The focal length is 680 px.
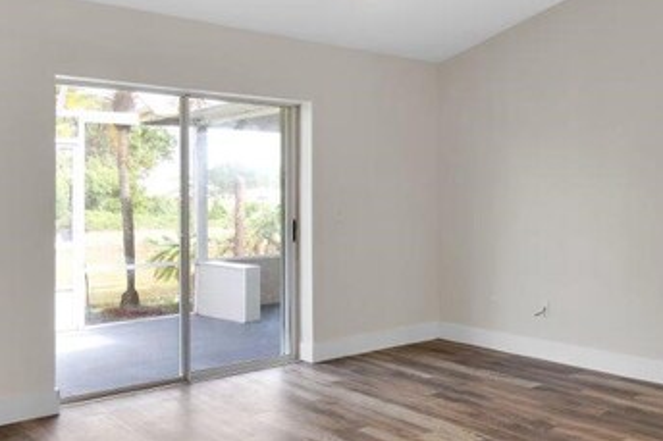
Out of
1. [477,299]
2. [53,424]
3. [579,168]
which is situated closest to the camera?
[53,424]

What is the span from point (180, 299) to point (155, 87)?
1577 mm

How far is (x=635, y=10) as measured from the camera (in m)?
4.88

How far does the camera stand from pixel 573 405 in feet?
14.4

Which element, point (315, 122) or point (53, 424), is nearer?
point (53, 424)

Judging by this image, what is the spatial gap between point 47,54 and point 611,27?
13.2ft

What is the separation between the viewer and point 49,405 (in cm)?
468

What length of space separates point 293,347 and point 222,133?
6.24ft

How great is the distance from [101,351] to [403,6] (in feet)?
11.9

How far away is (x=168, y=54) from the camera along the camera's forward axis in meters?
5.08

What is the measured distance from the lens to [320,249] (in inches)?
231

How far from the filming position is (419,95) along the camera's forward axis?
6524 mm

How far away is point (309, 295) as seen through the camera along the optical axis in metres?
5.85

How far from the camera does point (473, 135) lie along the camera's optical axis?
20.6ft

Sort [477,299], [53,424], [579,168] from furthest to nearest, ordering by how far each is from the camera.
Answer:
1. [477,299]
2. [579,168]
3. [53,424]

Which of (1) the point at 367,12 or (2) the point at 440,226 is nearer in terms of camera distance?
(1) the point at 367,12

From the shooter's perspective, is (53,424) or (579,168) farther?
(579,168)

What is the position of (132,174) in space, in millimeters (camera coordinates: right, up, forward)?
(-1441, 344, 5243)

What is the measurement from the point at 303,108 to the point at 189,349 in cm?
216

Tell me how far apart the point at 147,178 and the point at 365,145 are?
1.90m

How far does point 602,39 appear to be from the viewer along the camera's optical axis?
5112 millimetres

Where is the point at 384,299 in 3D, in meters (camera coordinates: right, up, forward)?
(0.50, -0.73, 6.29)

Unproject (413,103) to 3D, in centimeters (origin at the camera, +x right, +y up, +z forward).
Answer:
(80, 113, 648)
